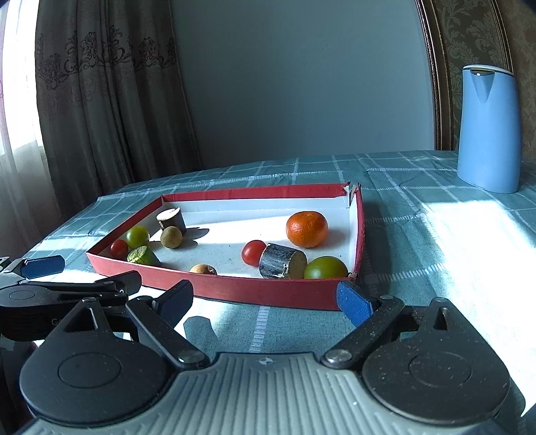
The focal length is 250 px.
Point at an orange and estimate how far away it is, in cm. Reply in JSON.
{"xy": [306, 227], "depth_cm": 25.5}
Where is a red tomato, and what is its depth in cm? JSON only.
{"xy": [252, 251], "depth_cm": 24.7}
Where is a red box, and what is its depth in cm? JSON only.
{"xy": [233, 215], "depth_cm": 36.7}
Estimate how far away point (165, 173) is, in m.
1.247
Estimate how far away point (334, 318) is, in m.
0.177
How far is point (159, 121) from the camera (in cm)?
113.1
